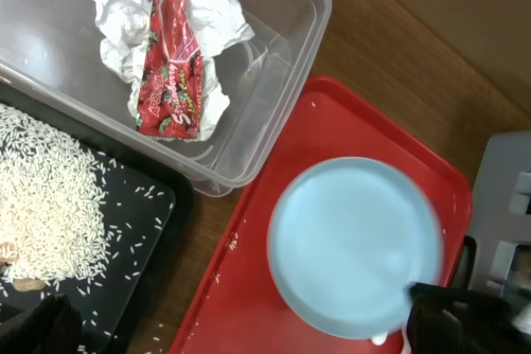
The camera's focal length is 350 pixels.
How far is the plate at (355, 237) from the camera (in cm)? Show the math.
Real span ≈ 18.7 cm
Edges: (299, 315), (406, 176)
Apparent span = √((406 − 299)² + (315 − 176)²) = 175 px
Depth = focal length × real span / apparent span = 350 × 18.7 / 175 = 37.4 cm
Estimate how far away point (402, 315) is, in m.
0.36
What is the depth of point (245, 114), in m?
0.36
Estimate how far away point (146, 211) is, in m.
0.32
